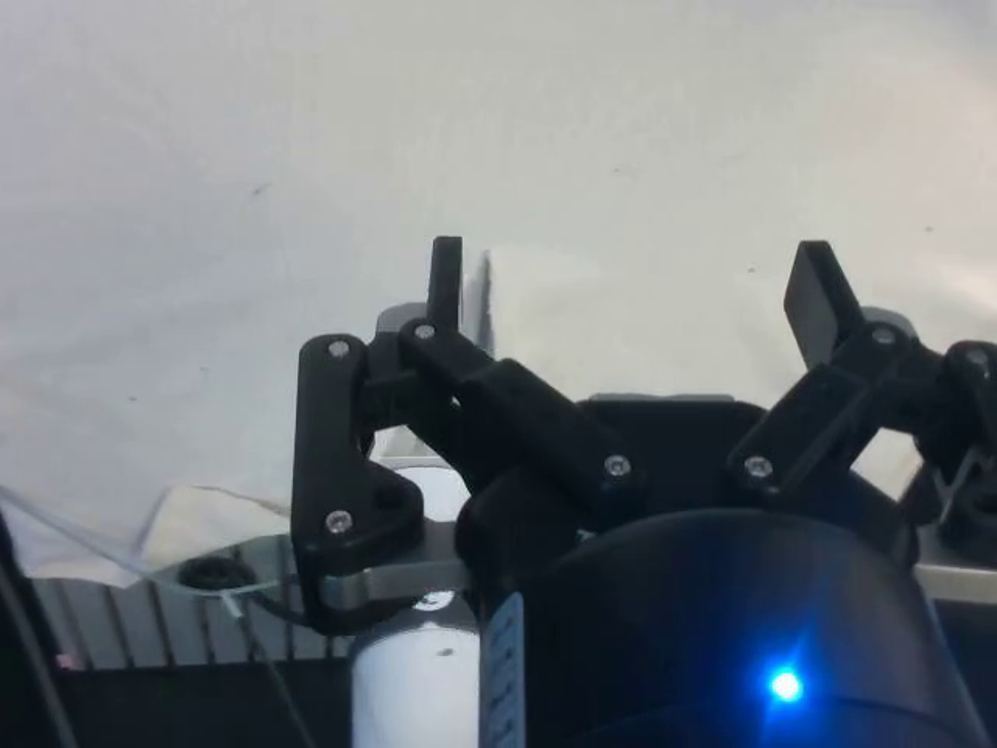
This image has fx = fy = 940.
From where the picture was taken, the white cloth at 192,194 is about 23.6 in away.
